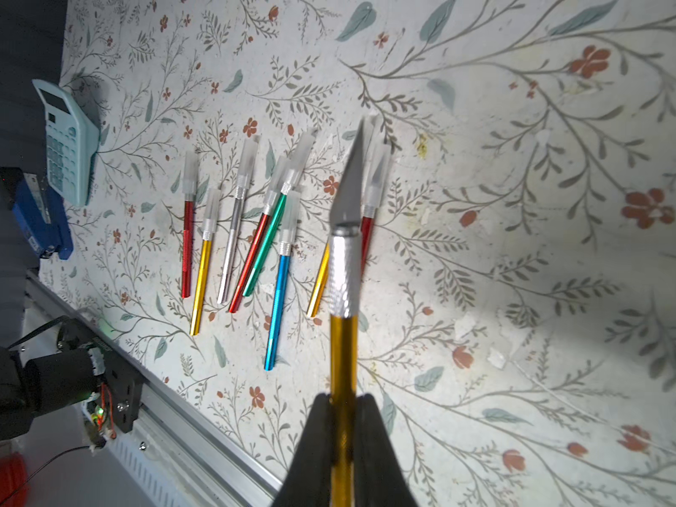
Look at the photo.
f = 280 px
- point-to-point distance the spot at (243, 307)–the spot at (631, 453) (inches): 10.6
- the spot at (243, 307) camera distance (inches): 10.5
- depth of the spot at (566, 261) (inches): 5.8
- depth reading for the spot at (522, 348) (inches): 6.2
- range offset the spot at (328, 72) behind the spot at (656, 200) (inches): 3.6
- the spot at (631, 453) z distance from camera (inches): 5.3
